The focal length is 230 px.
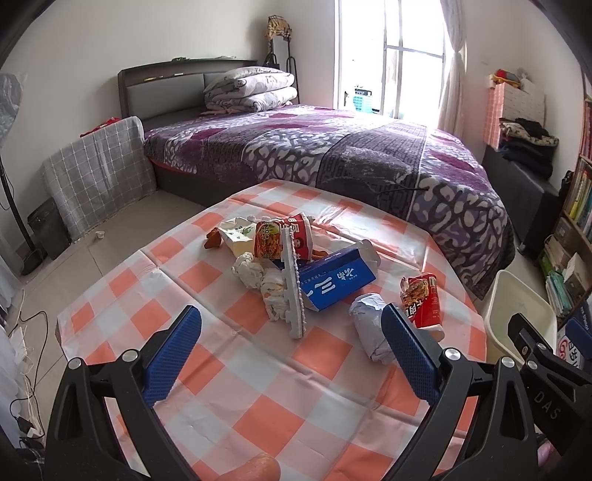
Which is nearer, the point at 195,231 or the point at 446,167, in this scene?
the point at 195,231

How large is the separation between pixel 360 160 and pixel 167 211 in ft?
3.122

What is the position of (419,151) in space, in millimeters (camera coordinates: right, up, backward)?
(440, 323, -651)

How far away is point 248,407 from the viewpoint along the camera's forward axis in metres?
0.196

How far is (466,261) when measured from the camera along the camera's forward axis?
17.01 inches

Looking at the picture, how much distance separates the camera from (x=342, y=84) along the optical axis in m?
2.138

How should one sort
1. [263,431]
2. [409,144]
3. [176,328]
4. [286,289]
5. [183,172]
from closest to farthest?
[176,328]
[263,431]
[286,289]
[409,144]
[183,172]

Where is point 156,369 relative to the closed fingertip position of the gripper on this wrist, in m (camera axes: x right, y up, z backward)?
(-0.049, -0.011, 0.067)

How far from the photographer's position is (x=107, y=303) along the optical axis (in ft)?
0.936

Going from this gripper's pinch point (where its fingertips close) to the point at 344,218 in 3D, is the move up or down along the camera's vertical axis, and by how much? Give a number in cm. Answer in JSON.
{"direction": "up", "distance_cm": 8.9}

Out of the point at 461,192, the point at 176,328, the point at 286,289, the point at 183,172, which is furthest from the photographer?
the point at 183,172

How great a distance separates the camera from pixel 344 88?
219.7 cm

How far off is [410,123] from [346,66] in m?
1.328

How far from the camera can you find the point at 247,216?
0.466 metres

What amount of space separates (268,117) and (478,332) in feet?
4.775

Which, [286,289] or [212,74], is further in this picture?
[212,74]

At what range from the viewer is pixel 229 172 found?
77.3 cm

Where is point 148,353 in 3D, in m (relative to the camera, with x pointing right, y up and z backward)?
(-0.055, -0.042, -0.068)

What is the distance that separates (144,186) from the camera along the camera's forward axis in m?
1.148

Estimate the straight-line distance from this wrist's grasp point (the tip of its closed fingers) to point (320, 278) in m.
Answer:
0.173

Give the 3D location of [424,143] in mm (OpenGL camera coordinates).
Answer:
(561, 426, -770)

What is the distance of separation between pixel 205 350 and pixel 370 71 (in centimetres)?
285.6

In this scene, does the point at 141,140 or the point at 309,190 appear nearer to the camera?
the point at 309,190

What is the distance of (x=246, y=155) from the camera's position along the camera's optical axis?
70.5cm

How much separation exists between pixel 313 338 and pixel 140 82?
1915 mm

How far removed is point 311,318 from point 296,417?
0.434 feet

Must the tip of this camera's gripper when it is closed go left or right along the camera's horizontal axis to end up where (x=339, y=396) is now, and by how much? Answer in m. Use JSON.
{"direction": "right", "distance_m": 0.052}
